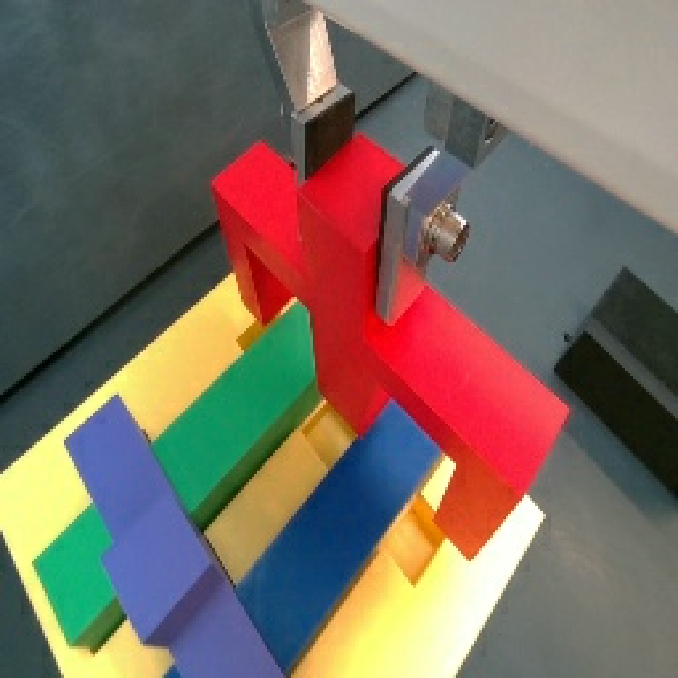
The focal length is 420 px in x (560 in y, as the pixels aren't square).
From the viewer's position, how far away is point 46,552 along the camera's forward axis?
19.8 centimetres

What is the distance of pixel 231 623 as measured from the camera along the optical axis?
17.7 centimetres

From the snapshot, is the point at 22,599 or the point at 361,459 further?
the point at 22,599

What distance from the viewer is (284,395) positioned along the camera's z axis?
0.235 m

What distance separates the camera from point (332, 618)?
0.217m

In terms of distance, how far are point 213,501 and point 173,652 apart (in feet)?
0.206

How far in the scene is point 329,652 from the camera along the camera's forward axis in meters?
0.211

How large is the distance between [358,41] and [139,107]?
0.233 m

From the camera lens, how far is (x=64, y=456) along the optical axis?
0.793ft

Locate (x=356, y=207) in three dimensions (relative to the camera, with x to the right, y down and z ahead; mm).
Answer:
(8, -32, 131)

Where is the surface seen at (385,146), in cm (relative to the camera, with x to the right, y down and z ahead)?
(5.8, -15.6, 44.1)

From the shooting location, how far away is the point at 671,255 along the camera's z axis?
0.403 metres

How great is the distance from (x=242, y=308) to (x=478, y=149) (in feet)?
0.711

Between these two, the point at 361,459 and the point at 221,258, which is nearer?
the point at 361,459

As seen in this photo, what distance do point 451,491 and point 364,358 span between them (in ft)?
0.168

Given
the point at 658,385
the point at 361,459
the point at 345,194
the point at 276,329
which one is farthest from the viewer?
the point at 658,385

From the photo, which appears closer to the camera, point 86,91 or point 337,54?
point 86,91

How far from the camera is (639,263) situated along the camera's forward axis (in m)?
0.397

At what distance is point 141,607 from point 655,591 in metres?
0.325

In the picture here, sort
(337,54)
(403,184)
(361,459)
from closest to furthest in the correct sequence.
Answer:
1. (403,184)
2. (361,459)
3. (337,54)

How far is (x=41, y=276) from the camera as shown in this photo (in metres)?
0.308

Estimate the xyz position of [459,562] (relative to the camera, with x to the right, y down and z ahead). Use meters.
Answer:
(0.072, 0.093, 0.232)

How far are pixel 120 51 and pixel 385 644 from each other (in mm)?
360
